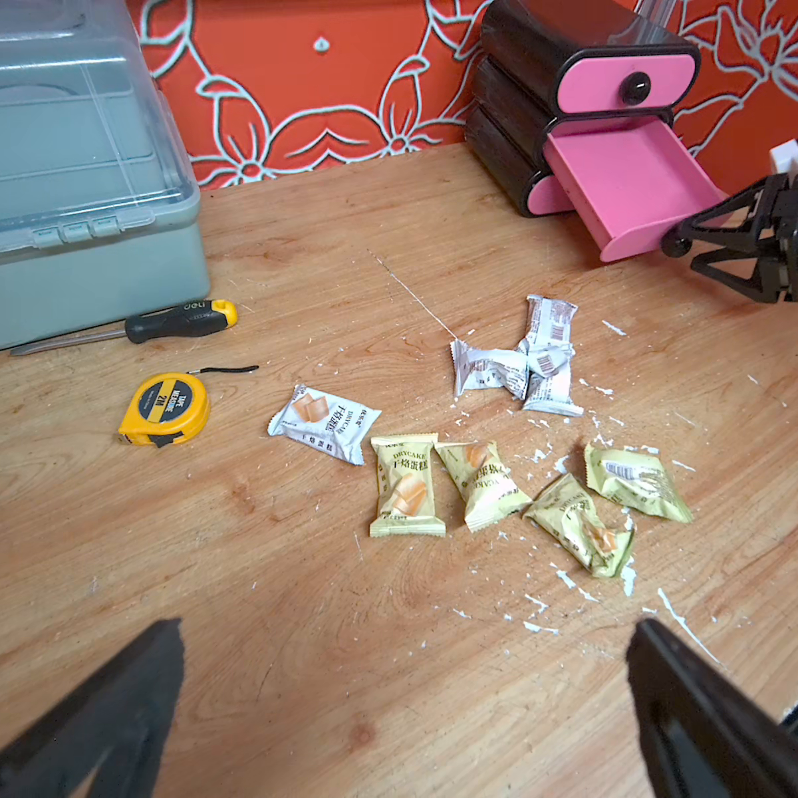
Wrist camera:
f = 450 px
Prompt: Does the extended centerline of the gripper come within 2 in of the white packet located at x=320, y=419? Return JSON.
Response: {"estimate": false}

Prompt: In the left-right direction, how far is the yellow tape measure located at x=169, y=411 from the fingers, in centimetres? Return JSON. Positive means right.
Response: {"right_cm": -18.3}

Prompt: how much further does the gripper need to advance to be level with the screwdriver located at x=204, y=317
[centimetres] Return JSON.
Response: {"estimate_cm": 33.8}

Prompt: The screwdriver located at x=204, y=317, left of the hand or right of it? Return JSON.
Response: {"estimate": "left"}

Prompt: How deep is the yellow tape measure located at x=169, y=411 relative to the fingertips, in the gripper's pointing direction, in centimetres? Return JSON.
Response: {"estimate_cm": 24.8}

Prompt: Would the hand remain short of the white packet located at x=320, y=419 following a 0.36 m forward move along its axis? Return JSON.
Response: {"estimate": false}

